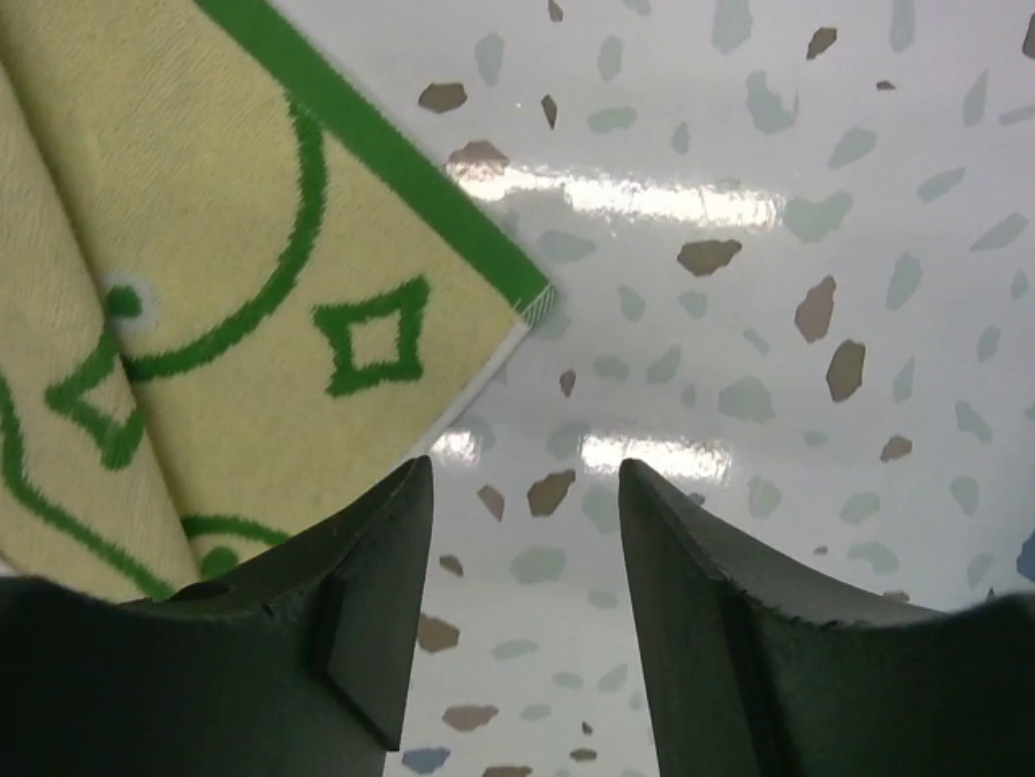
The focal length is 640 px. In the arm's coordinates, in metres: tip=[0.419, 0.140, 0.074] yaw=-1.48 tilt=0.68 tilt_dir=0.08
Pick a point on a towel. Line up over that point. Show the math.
Towel: at (256, 292)
Spot straight below the gripper: (525, 416)
Error right in the image ≈ -0.085 m
Error up in the image ≈ 0.041 m
Image right, in the arm's axes = (cos(yaw), sin(yaw)) = (cos(-1.48), sin(-1.48)) = (0.091, -0.996)
Image up, in the arm's axes = (-sin(yaw), cos(yaw)) = (0.996, 0.091)
Move = error right × image right + error up × image up = -0.085 × (0.091, -0.996) + 0.041 × (0.996, 0.091) = (0.033, 0.088) m
Goal = tip + move = (0.419, 0.140) + (0.033, 0.088) = (0.452, 0.228) m
Length of the move = √(0.033² + 0.088²) = 0.094 m
Already lined up (within 0.02 m)? 0.094 ≥ 0.02, so no
